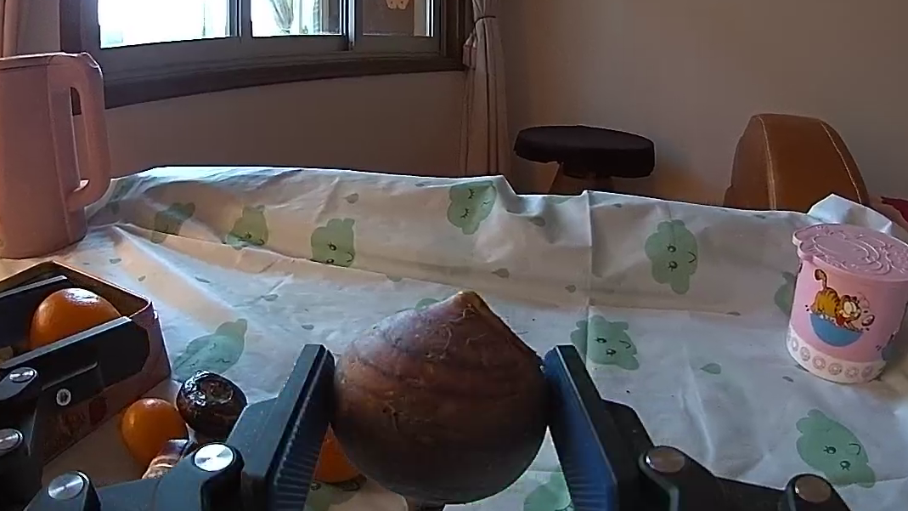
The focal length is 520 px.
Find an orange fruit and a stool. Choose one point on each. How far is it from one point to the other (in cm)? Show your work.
Orange fruit: at (148, 423), depth ~ 20.5 cm
Stool: at (591, 155), depth ~ 196.7 cm
Gap across the image ~ 82.5 cm
Depth gap = 196.7 - 20.5 = 176.2 cm
Straight-line distance = sqrt(gap across the image**2 + depth gap**2) = sqrt(82.5**2 + 176.2**2) = 194.6 cm
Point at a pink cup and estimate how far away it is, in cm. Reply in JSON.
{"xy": [855, 281], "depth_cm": 23.9}
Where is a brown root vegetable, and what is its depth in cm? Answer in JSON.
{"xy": [440, 397], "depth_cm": 9.3}
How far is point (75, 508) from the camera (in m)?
0.056
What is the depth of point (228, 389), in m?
0.247
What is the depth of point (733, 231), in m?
0.383
